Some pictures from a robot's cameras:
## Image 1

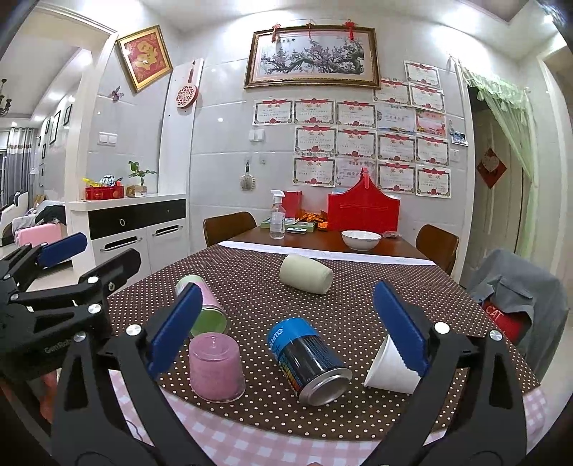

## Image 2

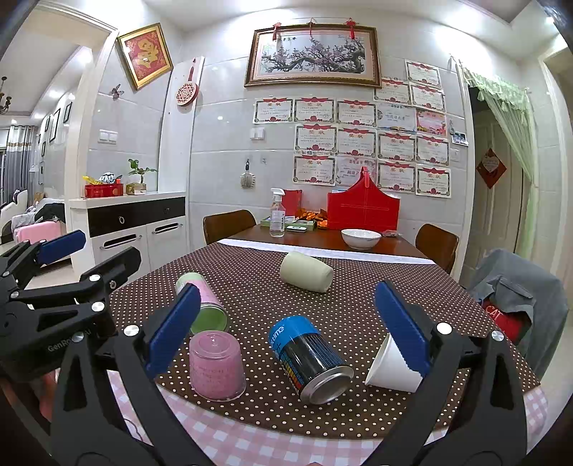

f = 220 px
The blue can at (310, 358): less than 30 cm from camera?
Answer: yes
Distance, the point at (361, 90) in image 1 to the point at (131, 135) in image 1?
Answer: 172 cm
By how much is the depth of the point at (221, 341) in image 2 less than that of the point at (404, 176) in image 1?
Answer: 107 cm
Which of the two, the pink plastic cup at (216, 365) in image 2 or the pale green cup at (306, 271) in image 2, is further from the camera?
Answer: the pale green cup
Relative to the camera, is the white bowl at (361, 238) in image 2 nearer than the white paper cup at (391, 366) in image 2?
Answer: no
